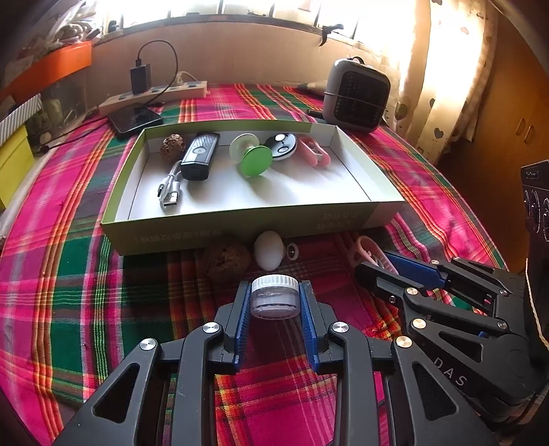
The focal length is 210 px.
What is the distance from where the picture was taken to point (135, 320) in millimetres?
105

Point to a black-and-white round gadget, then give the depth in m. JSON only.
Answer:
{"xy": [282, 146], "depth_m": 0.215}

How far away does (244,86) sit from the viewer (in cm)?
45.0

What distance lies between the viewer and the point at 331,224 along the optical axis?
16.0cm

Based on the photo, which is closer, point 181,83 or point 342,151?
point 342,151

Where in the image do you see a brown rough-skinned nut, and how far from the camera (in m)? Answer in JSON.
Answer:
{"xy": [226, 257], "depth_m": 0.121}

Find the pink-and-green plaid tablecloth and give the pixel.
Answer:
(69, 274)

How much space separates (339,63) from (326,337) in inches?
14.85

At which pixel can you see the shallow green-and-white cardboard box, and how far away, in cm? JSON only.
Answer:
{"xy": [240, 226], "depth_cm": 13.3}

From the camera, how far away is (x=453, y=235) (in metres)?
0.209

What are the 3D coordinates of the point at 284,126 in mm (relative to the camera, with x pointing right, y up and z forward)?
(12, 129, 232)

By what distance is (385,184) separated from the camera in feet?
0.610

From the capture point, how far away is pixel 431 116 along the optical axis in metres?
0.601

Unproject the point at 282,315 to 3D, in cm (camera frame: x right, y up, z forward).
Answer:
(0.5, -4.4, 10.9)

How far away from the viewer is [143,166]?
0.620ft

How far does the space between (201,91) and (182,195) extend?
0.321 m

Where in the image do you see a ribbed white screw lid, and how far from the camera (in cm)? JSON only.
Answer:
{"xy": [275, 282], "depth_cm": 10.7}

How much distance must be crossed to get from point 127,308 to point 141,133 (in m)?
0.175

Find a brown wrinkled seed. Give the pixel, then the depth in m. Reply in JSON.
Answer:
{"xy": [172, 147], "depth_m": 0.181}

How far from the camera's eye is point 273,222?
139 mm

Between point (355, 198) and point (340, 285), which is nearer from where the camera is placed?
point (340, 285)

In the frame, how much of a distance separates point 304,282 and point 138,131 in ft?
1.015
